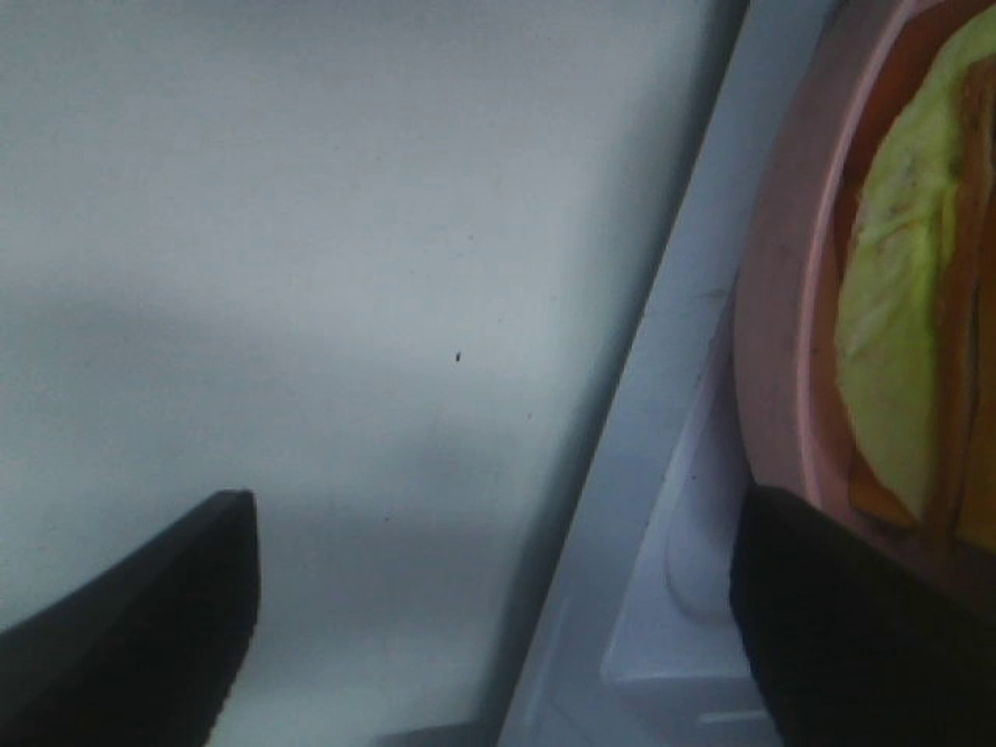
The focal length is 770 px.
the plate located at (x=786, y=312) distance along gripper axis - 0.066 m
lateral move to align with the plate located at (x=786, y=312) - right by 0.067 m
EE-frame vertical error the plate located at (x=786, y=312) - up by 0.015 m
